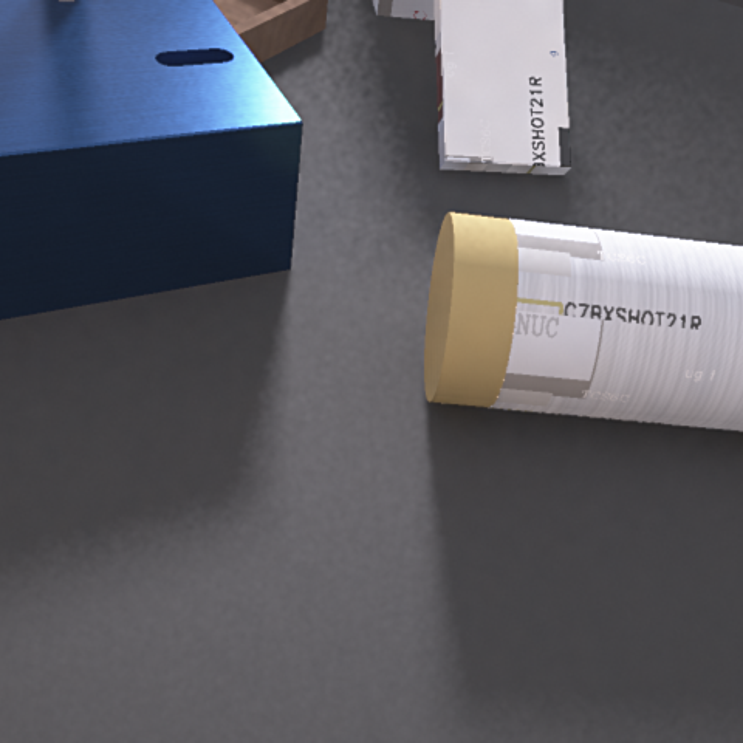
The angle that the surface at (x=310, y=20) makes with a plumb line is 0 degrees.
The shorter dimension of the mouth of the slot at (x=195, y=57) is 0.3 inches.
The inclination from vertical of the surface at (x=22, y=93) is 90 degrees.
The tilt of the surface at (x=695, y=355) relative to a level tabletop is 63 degrees.
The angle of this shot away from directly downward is 48 degrees.
